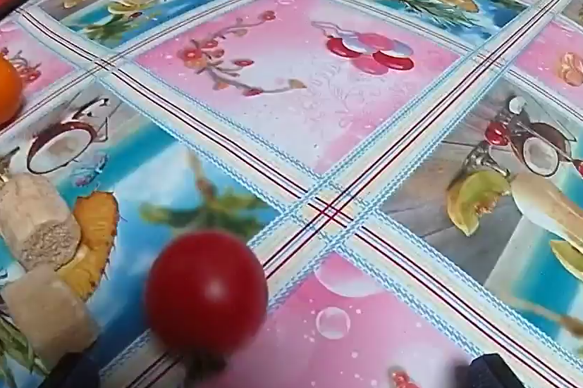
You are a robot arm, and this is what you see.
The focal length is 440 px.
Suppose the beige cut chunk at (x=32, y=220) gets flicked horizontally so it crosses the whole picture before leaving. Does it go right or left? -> Right.
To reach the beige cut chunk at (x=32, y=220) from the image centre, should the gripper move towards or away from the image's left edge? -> Towards.
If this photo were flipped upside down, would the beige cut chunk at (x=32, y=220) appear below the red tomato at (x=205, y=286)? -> Yes.
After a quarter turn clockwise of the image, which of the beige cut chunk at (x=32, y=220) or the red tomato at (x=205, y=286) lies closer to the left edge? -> The red tomato.
